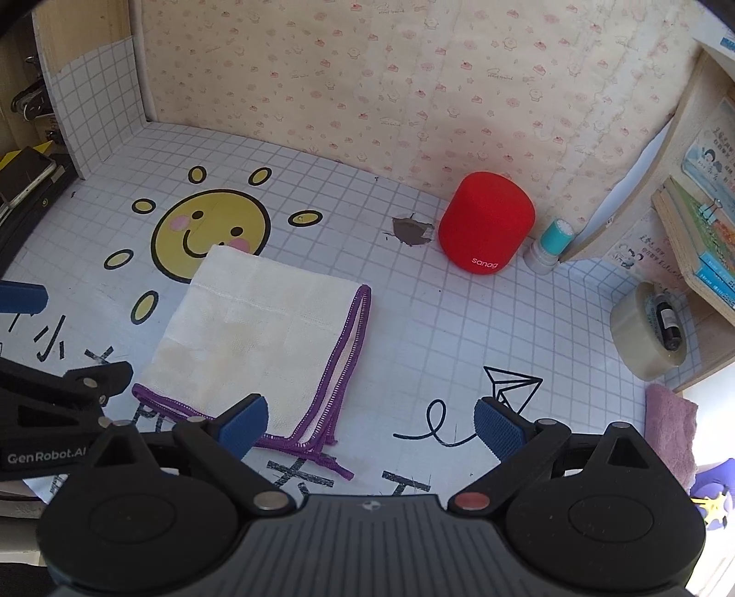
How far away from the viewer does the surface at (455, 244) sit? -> 30.2 cm.
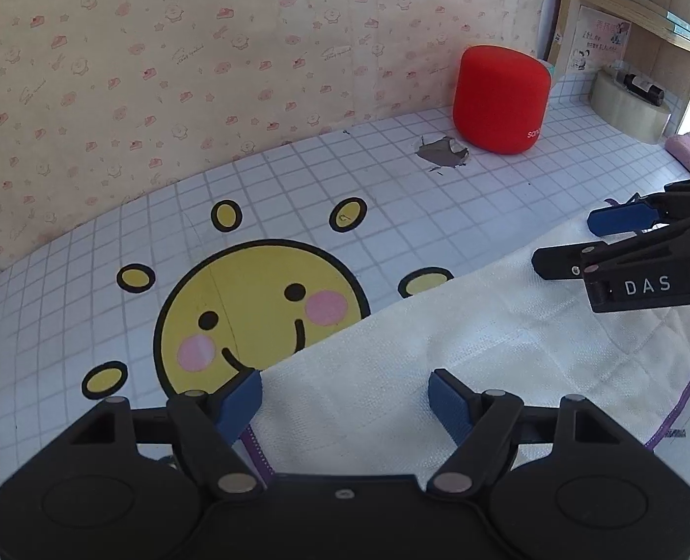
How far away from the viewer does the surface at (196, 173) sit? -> 27.0 cm.
